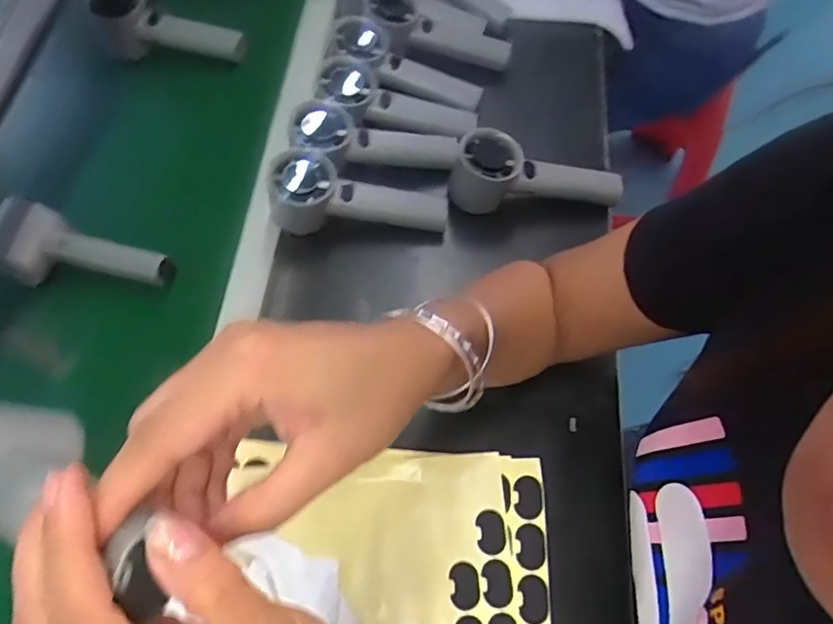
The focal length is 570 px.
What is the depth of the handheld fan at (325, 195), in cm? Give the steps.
Opposite edges: (269, 202), (447, 202)
Actual size ≈ 15.9 cm
Apparent size = 447 - 269 = 178 px
Depth = focal length × actual size / apparent size = 570 × 15.9 / 178 = 50.9 cm
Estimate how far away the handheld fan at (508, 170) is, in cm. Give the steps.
Opposite edges: (459, 147), (619, 200)
Actual size ≈ 15.5 cm
Apparent size = √((619 - 459)² + (200 - 147)²) = 169 px
Depth = focal length × actual size / apparent size = 570 × 15.5 / 169 = 52.3 cm
